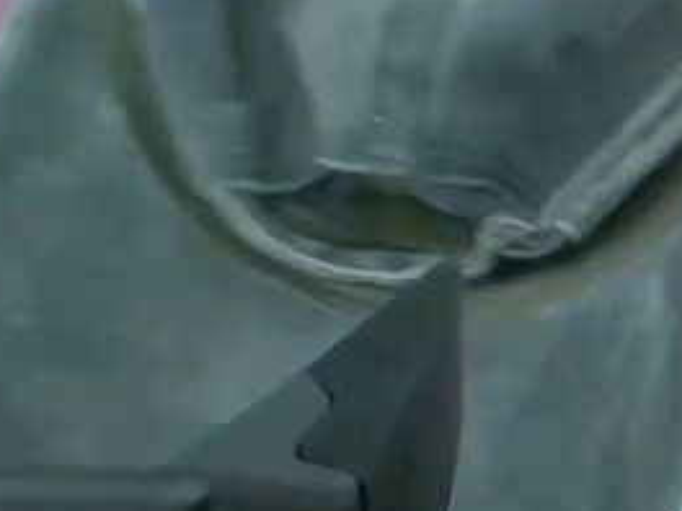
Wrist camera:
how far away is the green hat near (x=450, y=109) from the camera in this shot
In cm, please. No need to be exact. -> The depth is 17 centimetres.
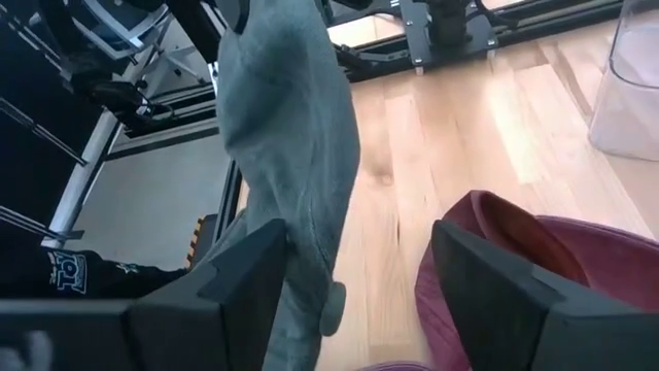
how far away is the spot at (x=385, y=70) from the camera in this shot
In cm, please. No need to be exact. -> The depth is 56 centimetres.
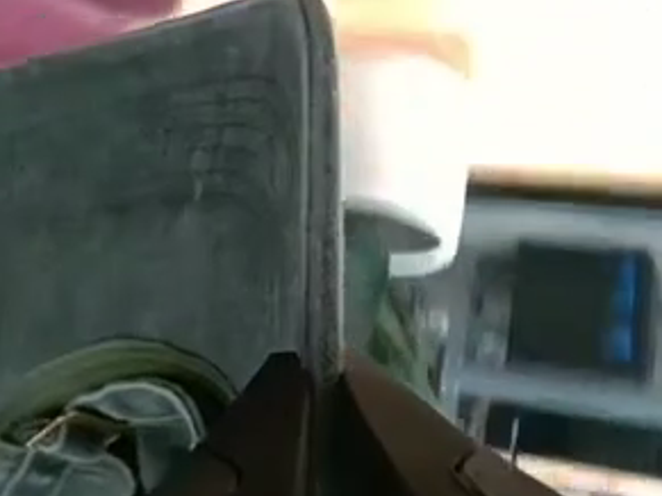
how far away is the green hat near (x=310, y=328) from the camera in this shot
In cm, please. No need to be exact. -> The depth is 10 centimetres.
